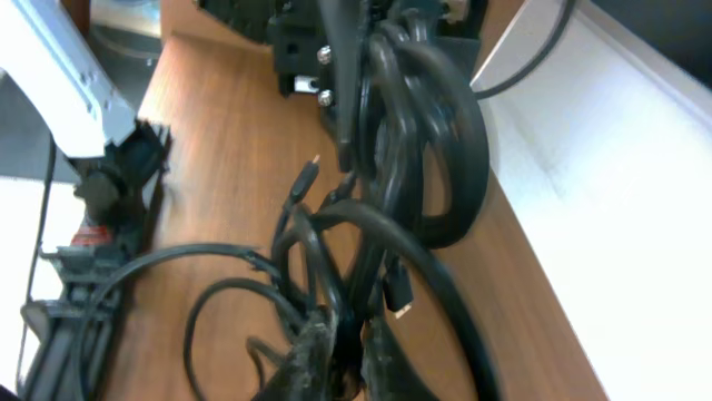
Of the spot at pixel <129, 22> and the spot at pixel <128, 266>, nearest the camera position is the spot at pixel <128, 266>.
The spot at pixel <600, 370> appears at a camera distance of 62.3 cm.
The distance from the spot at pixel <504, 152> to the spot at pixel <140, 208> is 80.9 cm.
